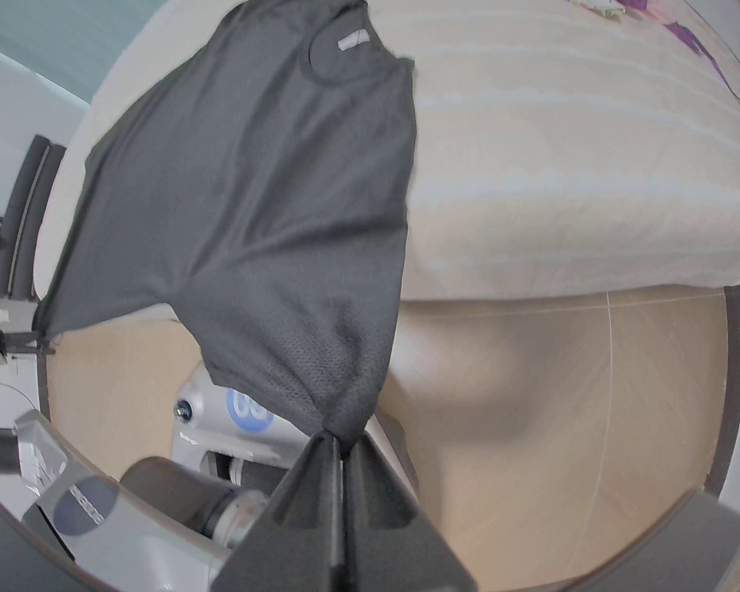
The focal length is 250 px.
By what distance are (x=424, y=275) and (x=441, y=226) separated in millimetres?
63

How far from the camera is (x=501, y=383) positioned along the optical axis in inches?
20.37

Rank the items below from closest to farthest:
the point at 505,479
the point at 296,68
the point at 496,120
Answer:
the point at 496,120 → the point at 296,68 → the point at 505,479

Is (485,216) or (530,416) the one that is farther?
(530,416)

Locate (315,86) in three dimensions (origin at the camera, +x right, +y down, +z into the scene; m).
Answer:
(-0.040, -0.177, 0.174)

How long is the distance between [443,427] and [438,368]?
0.432ft

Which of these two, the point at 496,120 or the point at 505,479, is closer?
the point at 496,120

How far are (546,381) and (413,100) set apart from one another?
0.59 m

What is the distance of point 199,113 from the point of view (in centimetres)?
20.7

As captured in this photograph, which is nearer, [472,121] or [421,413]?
[472,121]

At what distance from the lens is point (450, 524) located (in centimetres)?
47.7

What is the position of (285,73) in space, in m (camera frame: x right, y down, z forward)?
(-0.072, -0.210, 0.183)

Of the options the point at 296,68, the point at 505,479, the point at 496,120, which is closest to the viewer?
the point at 496,120

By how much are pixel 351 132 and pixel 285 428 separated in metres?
0.36

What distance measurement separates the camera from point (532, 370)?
0.51 m

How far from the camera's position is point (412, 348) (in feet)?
1.86

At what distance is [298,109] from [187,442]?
544mm

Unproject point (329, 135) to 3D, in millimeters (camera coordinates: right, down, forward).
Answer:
(-27, -119, 169)

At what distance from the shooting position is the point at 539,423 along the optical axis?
19.12 inches

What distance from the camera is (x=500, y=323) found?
541 mm

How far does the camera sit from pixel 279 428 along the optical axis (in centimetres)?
32.8

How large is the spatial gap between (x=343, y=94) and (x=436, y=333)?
19.22 inches

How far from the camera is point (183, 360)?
0.69 meters
